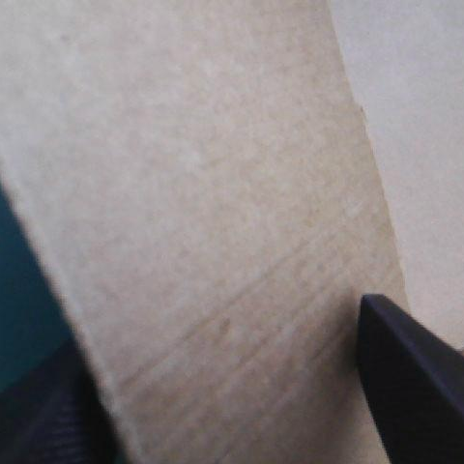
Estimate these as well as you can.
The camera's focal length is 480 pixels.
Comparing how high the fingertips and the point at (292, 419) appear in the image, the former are higher.
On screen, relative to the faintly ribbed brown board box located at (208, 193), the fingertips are lower.
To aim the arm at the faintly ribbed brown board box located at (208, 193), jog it 0.3 inches to the left and 1.7 inches up.
